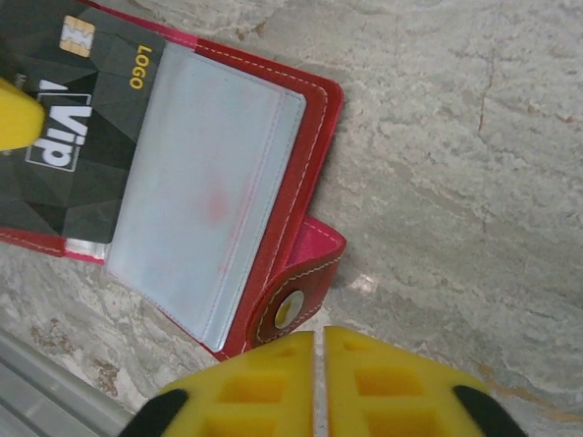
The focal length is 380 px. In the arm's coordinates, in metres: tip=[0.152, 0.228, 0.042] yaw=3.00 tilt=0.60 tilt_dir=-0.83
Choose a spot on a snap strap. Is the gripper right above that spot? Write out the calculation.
Snap strap: at (294, 304)
Where the gripper would land: (363, 307)
Gap right in the image ≈ -0.005 m
Gap up in the image ≈ 0.011 m
Image right, in the arm's axes = (cos(yaw), sin(yaw)) = (cos(3.00), sin(3.00)) = (-0.990, 0.141)
Image up, in the arm's axes = (-sin(yaw), cos(yaw)) = (-0.141, -0.990)
Move = gap right × image right + gap up × image up = -0.005 × (-0.990, 0.141) + 0.011 × (-0.141, -0.990) = (0.003, -0.012) m
Target = tip + move = (0.152, 0.228) + (0.003, -0.012) = (0.155, 0.216) m
Length of the move = √(0.003² + (-0.012)²) = 0.012 m
Lined up (within 0.02 m)? 0.012 < 0.02, so yes
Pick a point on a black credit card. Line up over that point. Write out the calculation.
Black credit card: at (74, 152)
Where the gripper would land: (363, 307)
Gap right in the image ≈ -0.098 m
Gap up in the image ≈ 0.052 m
Image right, in the arm's axes = (cos(yaw), sin(yaw)) = (cos(3.00), sin(3.00)) = (-0.990, 0.141)
Image up, in the arm's axes = (-sin(yaw), cos(yaw)) = (-0.141, -0.990)
Move = gap right × image right + gap up × image up = -0.098 × (-0.990, 0.141) + 0.052 × (-0.141, -0.990) = (0.090, -0.065) m
Target = tip + move = (0.152, 0.228) + (0.090, -0.065) = (0.242, 0.163) m
Length of the move = √(0.090² + (-0.065)²) = 0.111 m
Already lined up (within 0.02 m)? 0.111 ≥ 0.02, so no
